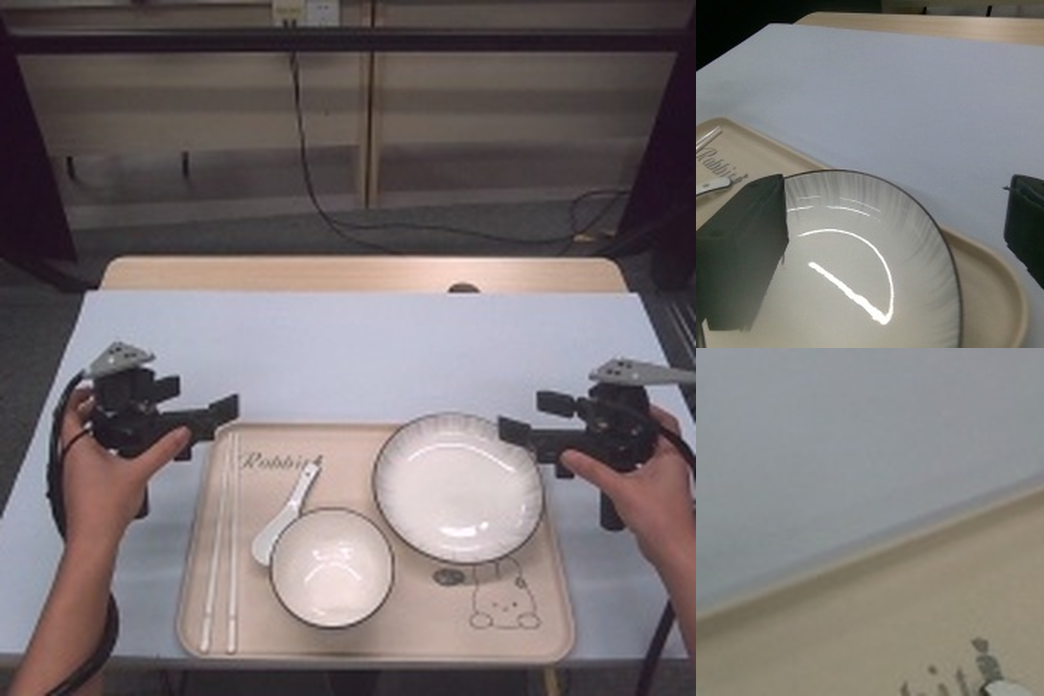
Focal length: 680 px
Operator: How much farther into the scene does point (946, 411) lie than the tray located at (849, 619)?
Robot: 9.7 centimeters
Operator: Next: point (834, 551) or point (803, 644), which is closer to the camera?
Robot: point (803, 644)
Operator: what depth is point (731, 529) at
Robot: 22.8 centimeters
